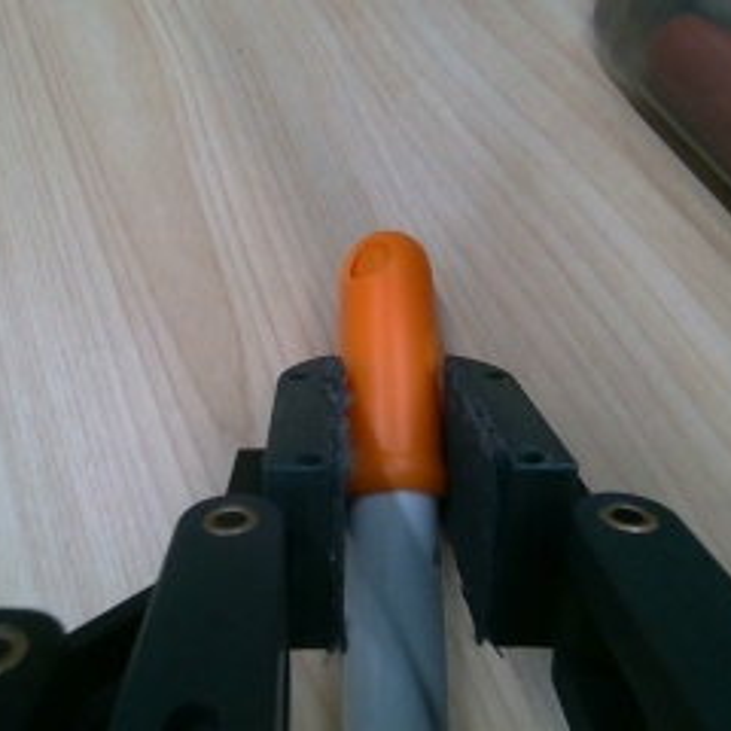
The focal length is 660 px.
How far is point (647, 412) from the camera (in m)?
0.117
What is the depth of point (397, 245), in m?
0.101
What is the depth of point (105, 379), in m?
0.119
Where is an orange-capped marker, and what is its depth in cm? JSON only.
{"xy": [388, 342], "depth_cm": 9.3}
